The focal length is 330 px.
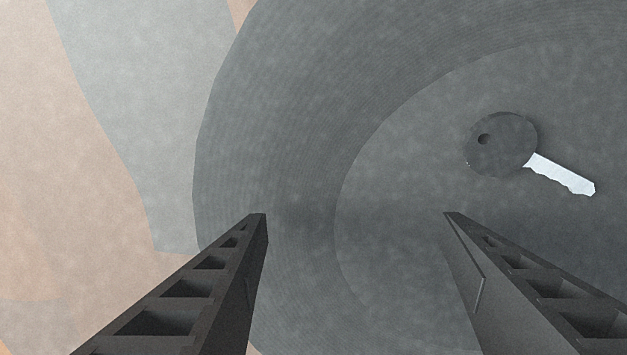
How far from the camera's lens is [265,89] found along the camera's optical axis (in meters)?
0.099

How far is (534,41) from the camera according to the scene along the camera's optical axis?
9.7 cm

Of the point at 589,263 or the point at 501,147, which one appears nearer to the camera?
the point at 501,147

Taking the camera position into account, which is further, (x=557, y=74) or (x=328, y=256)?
(x=328, y=256)

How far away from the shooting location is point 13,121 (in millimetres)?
125

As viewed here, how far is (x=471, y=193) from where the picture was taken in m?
0.121

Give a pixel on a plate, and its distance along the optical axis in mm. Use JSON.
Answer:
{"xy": [389, 158], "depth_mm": 117}

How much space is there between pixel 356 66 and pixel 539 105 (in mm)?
61

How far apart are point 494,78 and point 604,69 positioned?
3.1 cm

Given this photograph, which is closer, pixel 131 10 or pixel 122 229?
pixel 131 10

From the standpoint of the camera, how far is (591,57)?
98 mm

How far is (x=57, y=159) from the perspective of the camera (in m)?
0.132

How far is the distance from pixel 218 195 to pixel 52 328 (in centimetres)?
15.1

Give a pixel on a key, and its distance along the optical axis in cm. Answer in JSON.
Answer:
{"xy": [514, 152], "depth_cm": 10.9}

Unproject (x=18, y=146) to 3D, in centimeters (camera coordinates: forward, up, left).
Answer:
(13.0, 1.2, 11.7)

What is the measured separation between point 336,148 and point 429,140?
0.105 feet

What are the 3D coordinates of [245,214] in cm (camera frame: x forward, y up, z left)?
(12.2, -1.4, 2.5)

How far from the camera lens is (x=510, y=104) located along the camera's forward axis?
0.105 m

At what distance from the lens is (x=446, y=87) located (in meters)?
0.105
